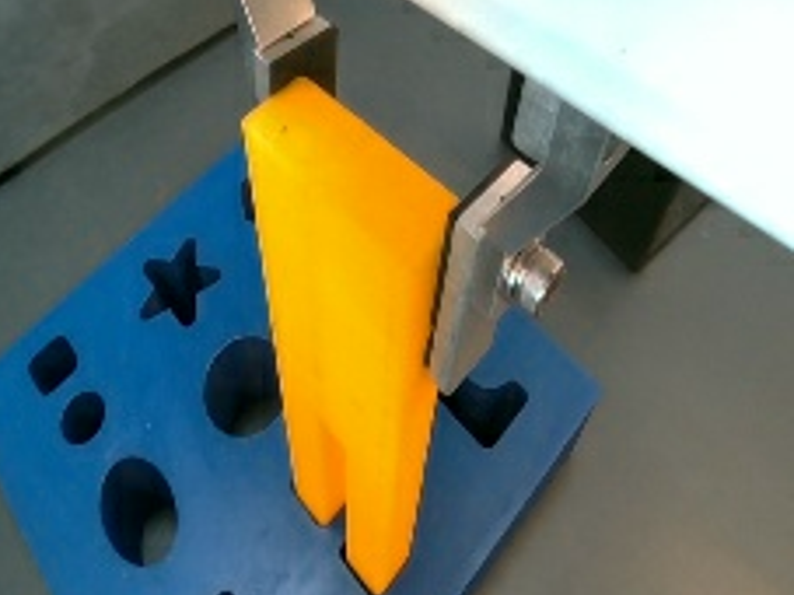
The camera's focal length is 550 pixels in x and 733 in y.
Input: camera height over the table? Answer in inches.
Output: 11.0
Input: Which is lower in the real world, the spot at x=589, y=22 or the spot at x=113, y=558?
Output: spot at x=113, y=558
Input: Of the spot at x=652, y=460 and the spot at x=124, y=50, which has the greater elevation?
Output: spot at x=124, y=50
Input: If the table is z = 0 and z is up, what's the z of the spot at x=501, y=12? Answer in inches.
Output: 9.1
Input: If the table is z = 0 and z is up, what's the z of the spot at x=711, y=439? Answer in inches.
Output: 0.0
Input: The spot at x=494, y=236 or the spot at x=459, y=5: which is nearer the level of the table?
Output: spot at x=494, y=236
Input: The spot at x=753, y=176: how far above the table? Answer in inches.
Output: 9.0
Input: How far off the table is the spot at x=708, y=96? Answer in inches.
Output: 9.2
